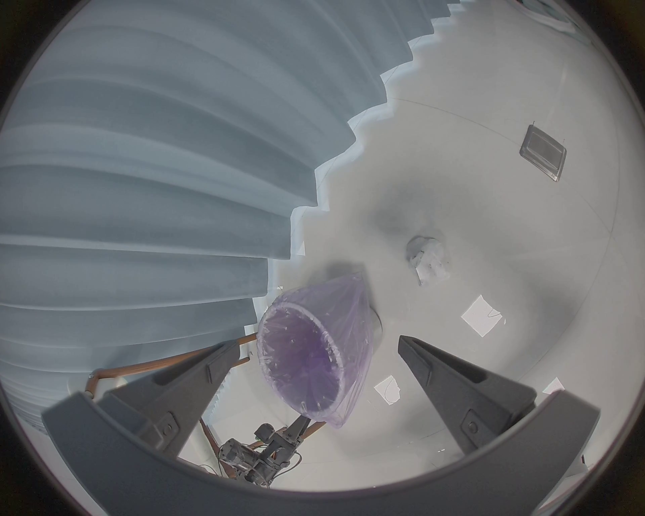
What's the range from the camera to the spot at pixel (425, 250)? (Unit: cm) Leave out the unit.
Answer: 32.2
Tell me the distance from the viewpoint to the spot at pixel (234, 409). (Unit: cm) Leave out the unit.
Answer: 100.4
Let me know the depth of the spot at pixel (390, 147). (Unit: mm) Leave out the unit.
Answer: 419
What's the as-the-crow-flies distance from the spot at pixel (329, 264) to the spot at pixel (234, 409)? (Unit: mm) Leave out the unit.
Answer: 1438
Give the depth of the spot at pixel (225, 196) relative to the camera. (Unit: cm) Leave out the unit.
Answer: 41.4
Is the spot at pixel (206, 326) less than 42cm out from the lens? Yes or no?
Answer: no
